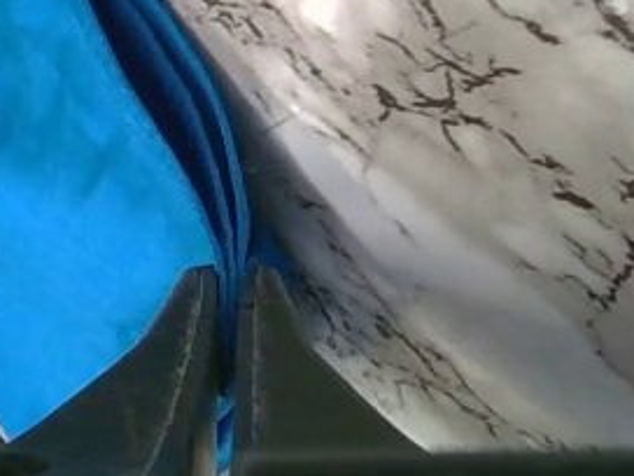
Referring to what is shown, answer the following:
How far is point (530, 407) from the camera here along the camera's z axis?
142 mm

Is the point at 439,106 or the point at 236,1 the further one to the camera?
the point at 236,1

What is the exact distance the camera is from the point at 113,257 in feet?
0.71

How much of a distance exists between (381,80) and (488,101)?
19mm

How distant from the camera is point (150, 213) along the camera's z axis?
0.637 feet

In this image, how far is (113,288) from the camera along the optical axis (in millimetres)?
225

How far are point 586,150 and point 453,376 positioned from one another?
0.172ft

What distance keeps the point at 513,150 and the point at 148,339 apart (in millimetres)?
53

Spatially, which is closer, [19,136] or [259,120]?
[259,120]

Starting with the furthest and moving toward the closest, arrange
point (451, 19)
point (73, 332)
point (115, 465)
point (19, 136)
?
1. point (73, 332)
2. point (19, 136)
3. point (451, 19)
4. point (115, 465)

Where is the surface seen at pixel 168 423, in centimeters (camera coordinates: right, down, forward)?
(-1.4, 1.7, 8.6)

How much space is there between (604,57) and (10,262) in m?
0.21

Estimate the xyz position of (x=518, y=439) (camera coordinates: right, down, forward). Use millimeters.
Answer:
(32, 31, 148)

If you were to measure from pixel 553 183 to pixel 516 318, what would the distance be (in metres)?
0.03

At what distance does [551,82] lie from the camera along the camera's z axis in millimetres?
112

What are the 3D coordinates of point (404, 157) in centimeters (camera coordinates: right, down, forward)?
(1.3, -1.2, 13.7)

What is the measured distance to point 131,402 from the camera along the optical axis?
0.09 metres

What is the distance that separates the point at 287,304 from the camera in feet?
0.42

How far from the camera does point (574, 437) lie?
0.454 ft

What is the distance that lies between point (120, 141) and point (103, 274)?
0.148ft

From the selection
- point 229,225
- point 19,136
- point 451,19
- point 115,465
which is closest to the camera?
point 115,465

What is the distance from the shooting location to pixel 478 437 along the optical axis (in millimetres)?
155

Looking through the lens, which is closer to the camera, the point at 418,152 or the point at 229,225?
the point at 418,152
